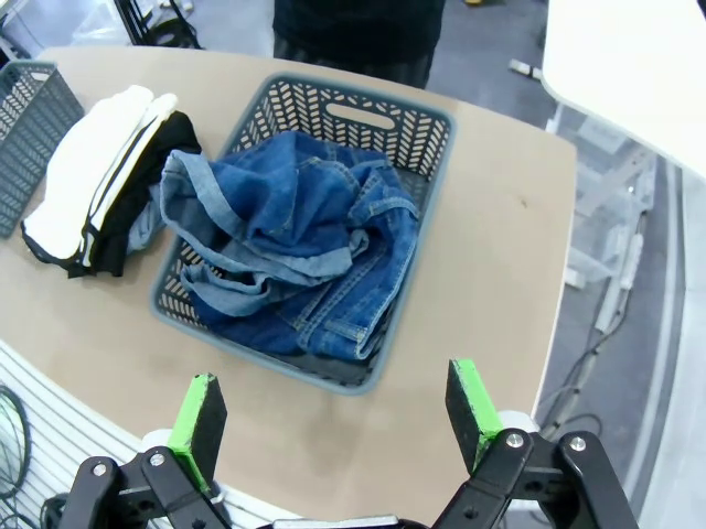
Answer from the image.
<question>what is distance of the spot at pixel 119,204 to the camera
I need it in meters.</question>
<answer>Maybe 0.421 m.</answer>
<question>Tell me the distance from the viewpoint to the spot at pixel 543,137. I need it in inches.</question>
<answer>Looks like 20.9 in.</answer>
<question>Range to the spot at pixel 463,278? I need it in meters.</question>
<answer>It's about 0.470 m away.</answer>
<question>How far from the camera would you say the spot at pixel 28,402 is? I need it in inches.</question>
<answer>Estimated at 16.8 in.</answer>
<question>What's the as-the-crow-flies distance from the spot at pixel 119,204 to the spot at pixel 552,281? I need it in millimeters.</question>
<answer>They're about 540 mm apart.</answer>
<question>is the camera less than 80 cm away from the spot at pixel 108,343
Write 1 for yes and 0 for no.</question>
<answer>1</answer>
